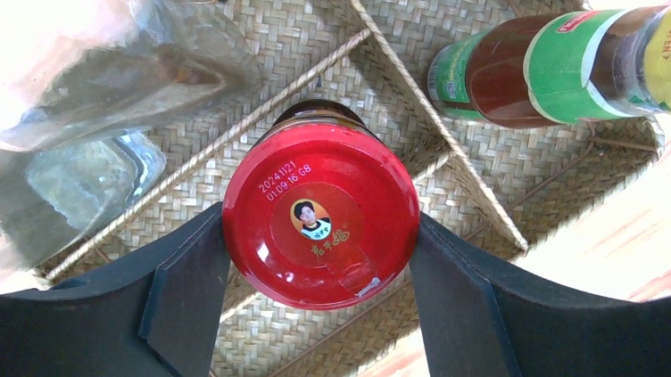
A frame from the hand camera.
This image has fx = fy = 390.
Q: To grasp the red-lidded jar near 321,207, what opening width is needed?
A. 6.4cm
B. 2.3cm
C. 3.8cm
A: A
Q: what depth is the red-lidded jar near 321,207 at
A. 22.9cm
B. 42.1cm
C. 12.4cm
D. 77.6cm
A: C
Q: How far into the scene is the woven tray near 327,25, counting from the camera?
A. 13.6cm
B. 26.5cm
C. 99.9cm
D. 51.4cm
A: B
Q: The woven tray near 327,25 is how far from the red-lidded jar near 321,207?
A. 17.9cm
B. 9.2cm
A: A
